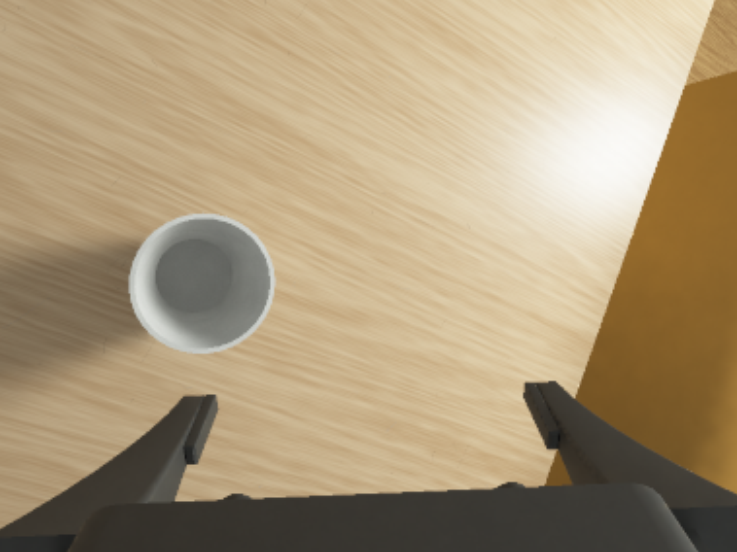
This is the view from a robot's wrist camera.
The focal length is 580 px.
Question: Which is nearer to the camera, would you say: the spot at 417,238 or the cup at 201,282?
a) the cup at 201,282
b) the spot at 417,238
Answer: a

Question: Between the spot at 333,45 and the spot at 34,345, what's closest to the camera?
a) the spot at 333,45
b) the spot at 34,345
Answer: b

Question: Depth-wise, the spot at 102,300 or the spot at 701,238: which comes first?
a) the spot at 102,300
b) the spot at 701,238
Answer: a

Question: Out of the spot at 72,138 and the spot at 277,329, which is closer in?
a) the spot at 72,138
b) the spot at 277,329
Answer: a

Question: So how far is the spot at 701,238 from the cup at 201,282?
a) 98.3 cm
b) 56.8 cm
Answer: b

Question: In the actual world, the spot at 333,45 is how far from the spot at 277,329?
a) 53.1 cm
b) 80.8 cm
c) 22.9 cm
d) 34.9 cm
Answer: c

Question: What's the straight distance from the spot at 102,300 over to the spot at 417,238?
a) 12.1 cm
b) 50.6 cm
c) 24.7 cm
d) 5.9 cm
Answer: c

